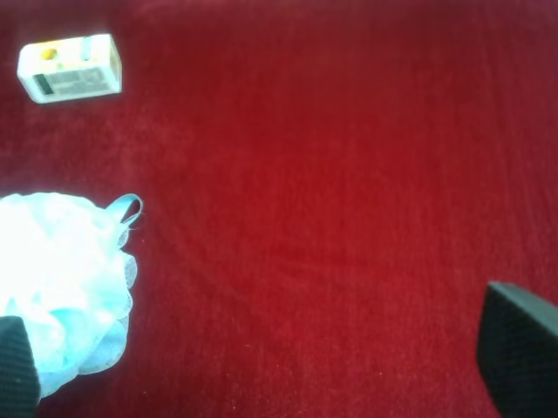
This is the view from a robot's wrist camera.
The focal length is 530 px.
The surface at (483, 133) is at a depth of 47.0 cm.
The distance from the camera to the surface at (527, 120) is 47.7 cm.
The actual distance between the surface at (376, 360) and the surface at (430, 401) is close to 4.2 cm.
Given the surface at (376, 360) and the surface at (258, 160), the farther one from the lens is the surface at (258, 160).
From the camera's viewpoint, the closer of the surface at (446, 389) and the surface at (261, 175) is the surface at (446, 389).
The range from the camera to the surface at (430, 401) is 34.8 cm.
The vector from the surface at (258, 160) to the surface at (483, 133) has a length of 19.8 cm.
